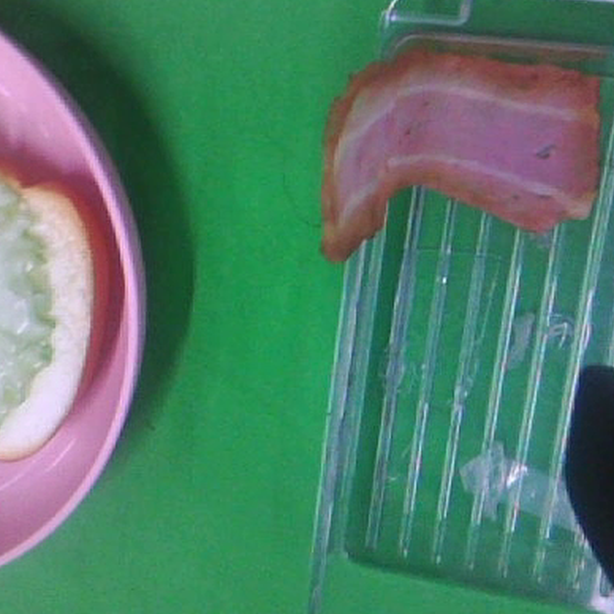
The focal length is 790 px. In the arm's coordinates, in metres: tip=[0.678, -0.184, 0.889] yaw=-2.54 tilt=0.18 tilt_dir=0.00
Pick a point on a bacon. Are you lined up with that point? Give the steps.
Bacon: pixel (464, 143)
Going straight down, the gripper lands at: (315, 213)
Gap right in the image ~ 0.044 m
Gap up in the image ~ 0.027 m
Image right, in the arm's axes = (cos(yaw), sin(yaw)) = (cos(-2.54), sin(-2.54)) = (-0.824, -0.566)
Image up, in the arm's axes = (-sin(yaw), cos(yaw)) = (0.566, -0.824)
Move = gap right * image right + gap up * image up = 0.044 * (-0.824, -0.566) + 0.027 * (0.566, -0.824) = (-0.021, -0.047) m
New position = tip + move = (0.678, -0.184) + (-0.021, -0.047) = (0.657, -0.231) m
Distance to move = sqrt((-0.021)**2 + (-0.047)**2) = 0.051 m
Lined up (within 0.02 m)? 0.051 >= 0.02, so no
